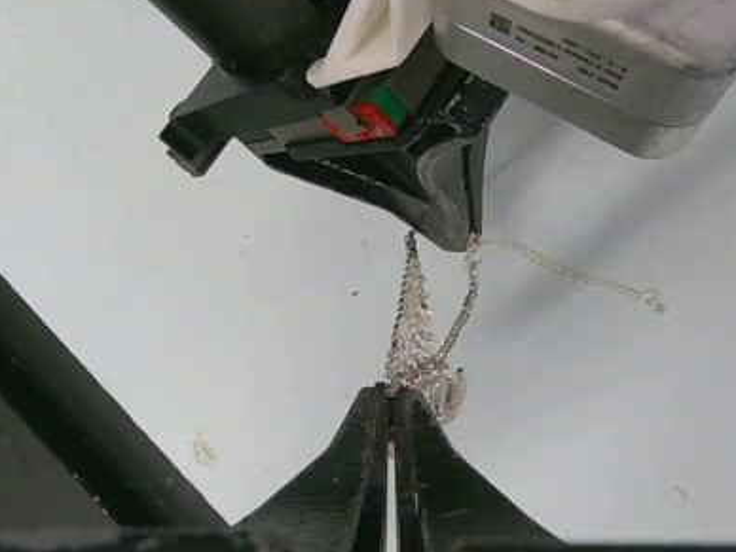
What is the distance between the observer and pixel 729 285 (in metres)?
0.272

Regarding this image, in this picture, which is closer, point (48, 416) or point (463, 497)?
point (463, 497)

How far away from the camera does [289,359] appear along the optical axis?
1.037 ft

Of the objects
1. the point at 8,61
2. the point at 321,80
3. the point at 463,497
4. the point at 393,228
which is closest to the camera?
the point at 463,497

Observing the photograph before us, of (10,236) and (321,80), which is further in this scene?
(10,236)

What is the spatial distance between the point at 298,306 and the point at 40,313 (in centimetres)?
12.3

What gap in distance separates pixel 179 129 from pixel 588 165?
0.509 ft

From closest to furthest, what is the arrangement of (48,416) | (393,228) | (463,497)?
(463,497), (393,228), (48,416)

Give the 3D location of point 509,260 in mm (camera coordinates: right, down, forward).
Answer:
(55, -6, 290)

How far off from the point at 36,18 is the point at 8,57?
2.2 centimetres

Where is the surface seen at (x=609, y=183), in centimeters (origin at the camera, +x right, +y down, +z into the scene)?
(9.1, -3.5, 27.7)

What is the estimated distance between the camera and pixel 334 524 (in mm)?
79

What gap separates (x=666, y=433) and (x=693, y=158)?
107mm

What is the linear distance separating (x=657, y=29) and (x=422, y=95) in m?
0.056

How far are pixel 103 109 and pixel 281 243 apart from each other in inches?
3.73

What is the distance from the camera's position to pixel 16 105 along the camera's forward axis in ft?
1.077

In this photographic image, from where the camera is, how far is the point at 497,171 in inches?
11.26

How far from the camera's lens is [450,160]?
0.193 m

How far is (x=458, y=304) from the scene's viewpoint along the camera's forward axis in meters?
0.296

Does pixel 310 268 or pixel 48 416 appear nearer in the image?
pixel 310 268

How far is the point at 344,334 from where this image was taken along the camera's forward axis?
30.9cm

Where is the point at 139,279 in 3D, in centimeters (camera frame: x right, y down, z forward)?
(-9.9, 0.2, 32.7)

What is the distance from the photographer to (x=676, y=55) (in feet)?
0.276
